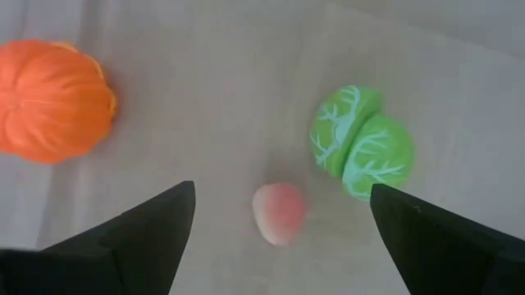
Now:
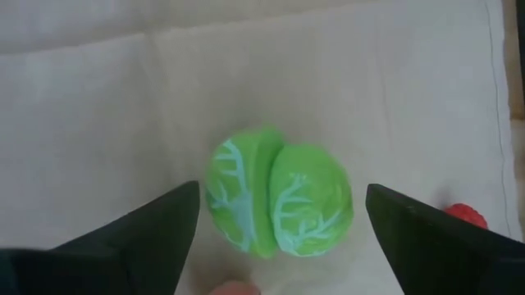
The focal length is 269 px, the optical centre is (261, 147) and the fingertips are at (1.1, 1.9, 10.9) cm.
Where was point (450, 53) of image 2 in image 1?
out of view
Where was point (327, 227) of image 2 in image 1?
[387, 173]
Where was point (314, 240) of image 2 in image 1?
[371, 179]
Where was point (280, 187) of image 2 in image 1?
[369, 131]
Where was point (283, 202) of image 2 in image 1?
[365, 142]
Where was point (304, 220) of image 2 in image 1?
[374, 160]
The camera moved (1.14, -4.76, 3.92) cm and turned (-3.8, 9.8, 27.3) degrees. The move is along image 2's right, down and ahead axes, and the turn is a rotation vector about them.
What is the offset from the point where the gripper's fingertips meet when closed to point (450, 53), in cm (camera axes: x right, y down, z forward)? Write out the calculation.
In image 1: out of view, so can't triangulate
Depth ≈ 16.9 cm
Right of the camera ≈ 12.0 cm
Down from the camera ≈ -6.0 cm
Offset = (right, down, depth) - fingertips = (12.0, -6.0, 16.9) - (1.1, 1.9, 10.9) = (10.9, -7.9, 6.0) cm
Between the fingers? no
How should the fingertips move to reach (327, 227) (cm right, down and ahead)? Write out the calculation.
In image 1: (387, 173)
Lens distortion: small
Corrected for the turn = (387, 173) rotated by (3.8, -9.8, -27.3) degrees = (330, 108)
Parallax in y = 108 - 227 = -119 px
Pixels from centre = 108 - 147 = -39 px
Depth = (focal length × move down - pixels from centre × move ahead) / parallax = (269 × (-4.76) - (-39) × 3.92) / (-119) = (-1280.44 - (-152.88)) / (-119) = -1127.56 / (-119) = 9.5 cm
Right of the camera = (x - centre x) × depth / focal length = (327 - 261) × 9.5 / 269 = 2.3 cm
Down from the camera = (y - centre y) × depth / focal length = (227 - 147) × 9.5 / 269 = 2.8 cm
Offset = (right, down, depth) - fingertips = (2.3, 2.8, 9.5) - (1.1, 1.9, 10.9) = (1.2, 0.9, -1.4) cm
Between the fingers? yes
